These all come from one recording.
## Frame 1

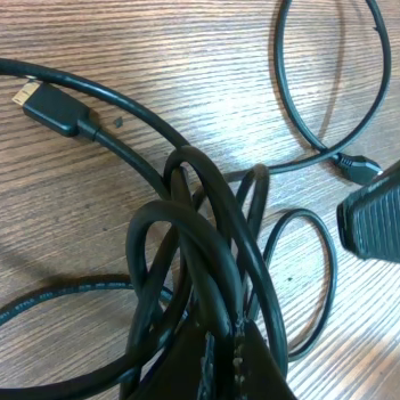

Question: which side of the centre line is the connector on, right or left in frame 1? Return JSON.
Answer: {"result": "left"}

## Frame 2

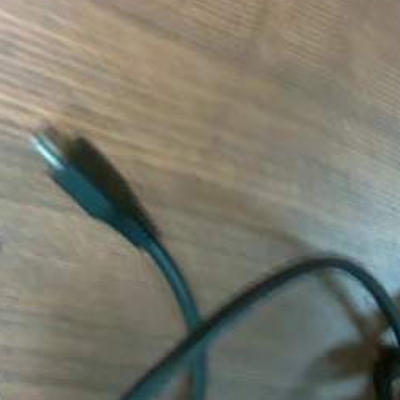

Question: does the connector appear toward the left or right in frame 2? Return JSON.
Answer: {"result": "left"}

